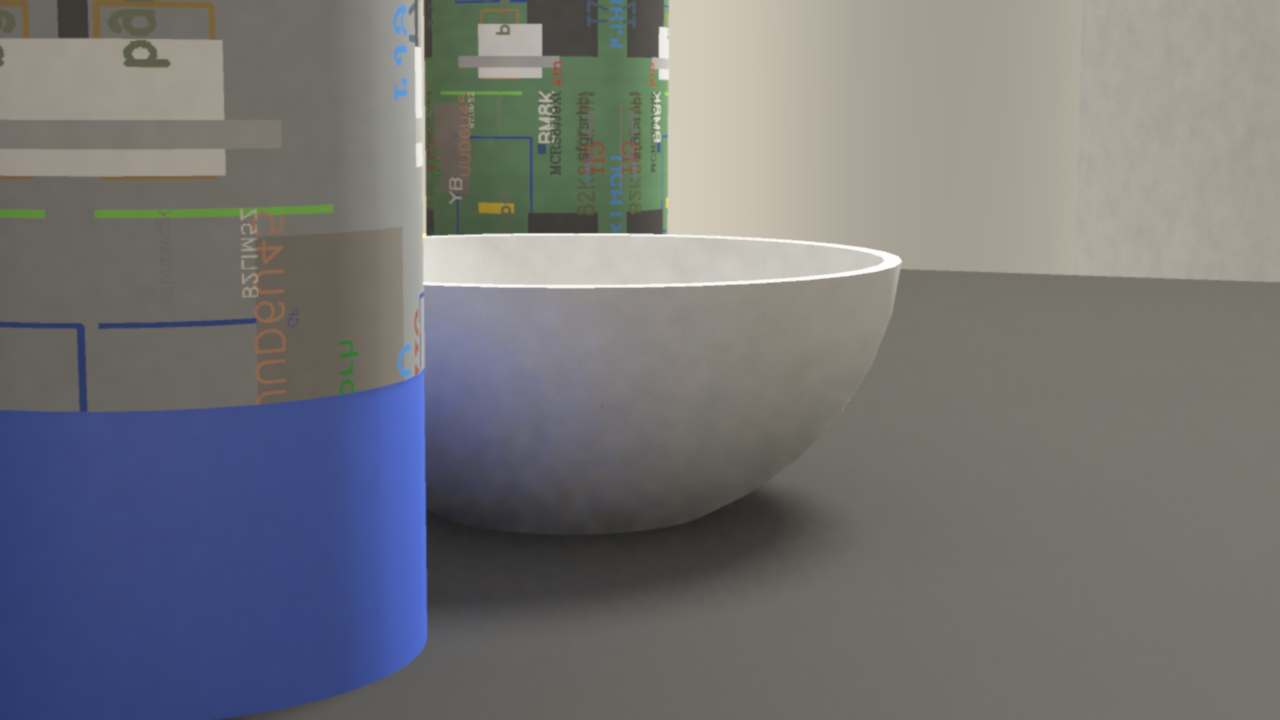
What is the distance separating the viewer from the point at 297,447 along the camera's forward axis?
25.2 cm

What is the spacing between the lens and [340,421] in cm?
25.7

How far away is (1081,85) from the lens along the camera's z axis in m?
5.564

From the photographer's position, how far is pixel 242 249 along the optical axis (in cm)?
24.5

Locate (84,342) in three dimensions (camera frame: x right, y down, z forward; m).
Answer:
(-0.068, -0.002, 0.241)

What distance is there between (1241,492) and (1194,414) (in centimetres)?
10.0

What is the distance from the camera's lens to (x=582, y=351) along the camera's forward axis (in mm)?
319

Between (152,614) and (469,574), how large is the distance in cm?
8.7

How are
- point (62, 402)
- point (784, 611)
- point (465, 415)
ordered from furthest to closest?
point (465, 415), point (784, 611), point (62, 402)

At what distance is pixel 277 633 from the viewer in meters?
0.253

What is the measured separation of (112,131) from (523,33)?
22.8 cm

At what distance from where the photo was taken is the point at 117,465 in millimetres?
243

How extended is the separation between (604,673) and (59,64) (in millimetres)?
107

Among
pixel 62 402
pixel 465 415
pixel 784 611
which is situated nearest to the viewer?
pixel 62 402

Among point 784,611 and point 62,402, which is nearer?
point 62,402

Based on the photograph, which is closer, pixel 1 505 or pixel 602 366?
pixel 1 505

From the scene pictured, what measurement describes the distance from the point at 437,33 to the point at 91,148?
0.239m

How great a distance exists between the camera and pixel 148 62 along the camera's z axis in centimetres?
23.7

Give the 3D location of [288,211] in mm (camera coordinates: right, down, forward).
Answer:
(-44, -19, 248)

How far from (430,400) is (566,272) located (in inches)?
4.42

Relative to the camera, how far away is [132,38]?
9.32 inches

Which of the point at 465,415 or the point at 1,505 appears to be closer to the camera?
the point at 1,505

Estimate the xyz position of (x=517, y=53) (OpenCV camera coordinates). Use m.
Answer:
(-0.028, -0.071, 0.458)
